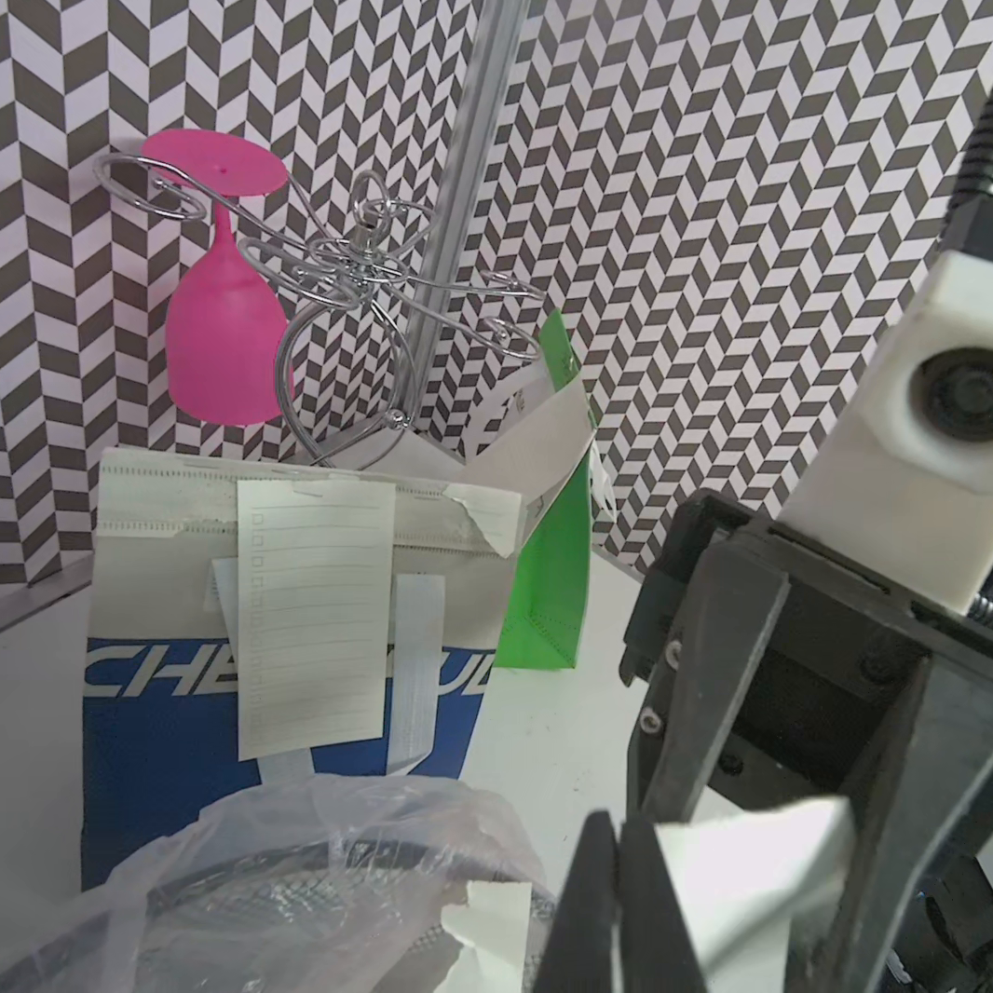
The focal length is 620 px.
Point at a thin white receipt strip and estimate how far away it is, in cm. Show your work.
Position in the image: (315, 529)
Edges: (313, 745), (316, 480)
Size in the image = √((316 − 313)² + (745 − 480)²) = 265 px
Real size ≈ 13.0 cm
Depth = focal length × real size ÷ size in the image = 620 × 13.0 ÷ 265 = 30.4 cm
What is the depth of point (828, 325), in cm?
66.5
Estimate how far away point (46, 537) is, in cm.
48.2
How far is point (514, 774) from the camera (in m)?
0.531
